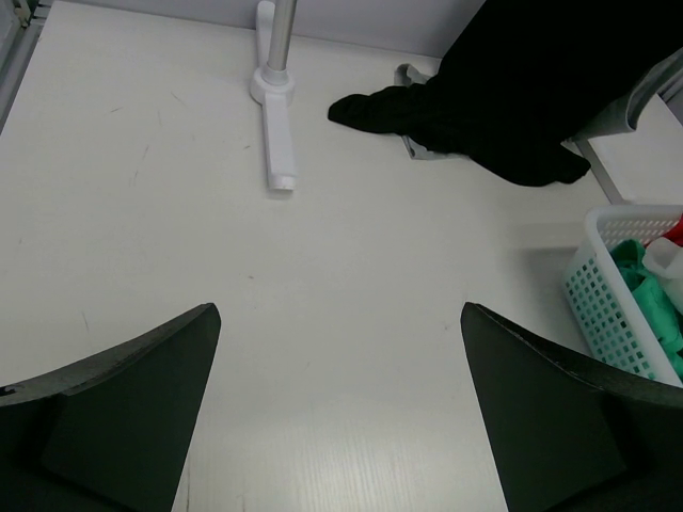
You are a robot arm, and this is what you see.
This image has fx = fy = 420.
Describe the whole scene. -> A mostly empty white surface with a few scuff marks stretches across the view, with two dark gripper fingers at the lower edges. At the top there is a white stand base with a metal pole, and a black garment with some grey fabric drapes onto the surface to its right. A white plastic basket holding green, white and red fabric-like items sits at the right edge.
How far forward, along the gripper's axis, is the basket at pixel <608, 288> from the tips of the jaws? [inches] Tell me briefly. -> Estimated 6.2 inches.
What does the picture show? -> A gripper's two dark fingers are over a white surface with a pole stand, draped black cloth and a white basket of colorful items around its edges.
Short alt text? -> White tabletop with black cloth and basket
Relative to where the hand is now, is the basket at pixel <608, 288> left or right? Tell me briefly. -> Right, that's it.
